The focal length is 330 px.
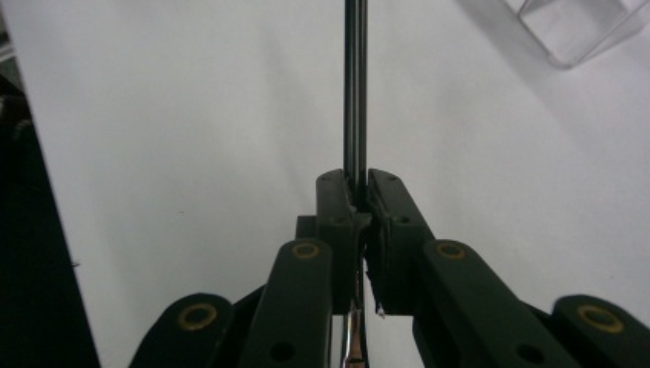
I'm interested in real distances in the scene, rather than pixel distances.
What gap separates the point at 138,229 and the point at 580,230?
8.88 inches

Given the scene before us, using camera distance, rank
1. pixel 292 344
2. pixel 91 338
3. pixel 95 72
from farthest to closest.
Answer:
pixel 95 72, pixel 91 338, pixel 292 344

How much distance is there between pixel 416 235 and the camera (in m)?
0.076

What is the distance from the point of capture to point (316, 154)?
182 mm

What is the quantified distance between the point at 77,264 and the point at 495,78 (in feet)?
0.816

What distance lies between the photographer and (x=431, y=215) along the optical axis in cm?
16.9

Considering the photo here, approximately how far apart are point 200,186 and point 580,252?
19.5 cm

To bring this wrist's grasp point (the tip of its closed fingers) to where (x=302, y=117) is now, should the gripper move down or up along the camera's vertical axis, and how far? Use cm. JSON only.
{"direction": "up", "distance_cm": 4.4}

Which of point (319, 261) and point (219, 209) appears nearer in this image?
point (319, 261)

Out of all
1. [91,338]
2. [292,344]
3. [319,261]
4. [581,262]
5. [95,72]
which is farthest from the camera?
[95,72]

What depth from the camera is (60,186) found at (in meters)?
0.186

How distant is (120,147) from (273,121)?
89 mm

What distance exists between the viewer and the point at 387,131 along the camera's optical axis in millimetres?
183

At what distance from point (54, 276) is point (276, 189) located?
15.2 cm

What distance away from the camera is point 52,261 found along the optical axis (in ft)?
0.681

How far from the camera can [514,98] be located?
0.183 m

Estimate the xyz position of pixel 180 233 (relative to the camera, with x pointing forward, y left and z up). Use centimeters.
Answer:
(17.4, 7.6, -2.6)

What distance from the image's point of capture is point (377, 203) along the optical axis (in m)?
0.090

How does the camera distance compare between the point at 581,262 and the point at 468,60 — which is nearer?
the point at 581,262

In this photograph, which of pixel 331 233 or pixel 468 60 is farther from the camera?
pixel 468 60

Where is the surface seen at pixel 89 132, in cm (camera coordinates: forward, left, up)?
(19.3, 13.7, 3.0)

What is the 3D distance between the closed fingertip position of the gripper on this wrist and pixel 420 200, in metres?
0.072

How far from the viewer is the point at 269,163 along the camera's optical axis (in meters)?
0.182

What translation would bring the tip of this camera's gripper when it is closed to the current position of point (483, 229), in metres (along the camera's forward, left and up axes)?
(0.054, -0.071, -0.016)

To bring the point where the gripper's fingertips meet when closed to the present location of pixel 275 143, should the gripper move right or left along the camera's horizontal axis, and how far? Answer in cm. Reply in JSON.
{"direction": "left", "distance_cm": 3.6}

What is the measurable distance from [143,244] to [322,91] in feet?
0.420

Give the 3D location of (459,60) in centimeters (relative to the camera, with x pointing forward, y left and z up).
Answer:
(19.1, -7.8, 7.1)
